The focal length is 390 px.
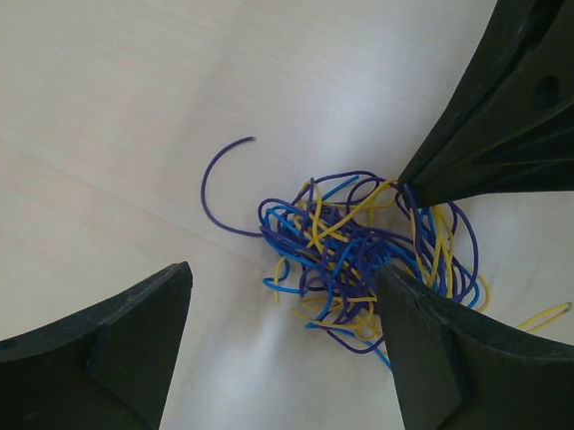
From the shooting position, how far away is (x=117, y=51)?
24.3cm

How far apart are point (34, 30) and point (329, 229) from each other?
0.734ft

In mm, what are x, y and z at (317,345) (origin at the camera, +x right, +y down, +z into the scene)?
(17, 72, 211)

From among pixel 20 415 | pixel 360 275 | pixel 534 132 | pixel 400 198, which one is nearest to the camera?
pixel 20 415

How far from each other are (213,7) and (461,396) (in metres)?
0.246

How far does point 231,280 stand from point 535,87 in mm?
171

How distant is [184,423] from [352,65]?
22.5 centimetres

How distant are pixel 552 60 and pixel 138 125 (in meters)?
0.212

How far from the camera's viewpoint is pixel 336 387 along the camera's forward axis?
20.8 cm

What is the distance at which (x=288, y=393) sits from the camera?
0.688 feet

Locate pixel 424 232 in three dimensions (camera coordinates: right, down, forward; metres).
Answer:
(0.071, 0.009, 0.200)

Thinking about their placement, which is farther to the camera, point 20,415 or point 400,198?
point 400,198

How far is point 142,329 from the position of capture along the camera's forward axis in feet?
0.343

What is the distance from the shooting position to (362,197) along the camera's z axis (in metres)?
0.218

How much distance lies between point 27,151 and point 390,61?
224 mm

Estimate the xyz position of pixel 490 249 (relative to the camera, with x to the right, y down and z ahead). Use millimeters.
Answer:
(111, 19, 209)

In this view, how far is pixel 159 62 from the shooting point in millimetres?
240

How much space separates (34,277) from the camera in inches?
9.09

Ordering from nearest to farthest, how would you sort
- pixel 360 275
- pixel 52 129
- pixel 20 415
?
pixel 20 415 → pixel 360 275 → pixel 52 129

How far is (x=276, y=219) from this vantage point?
0.719 ft

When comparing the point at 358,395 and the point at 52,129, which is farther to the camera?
the point at 52,129

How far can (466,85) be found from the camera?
0.120m
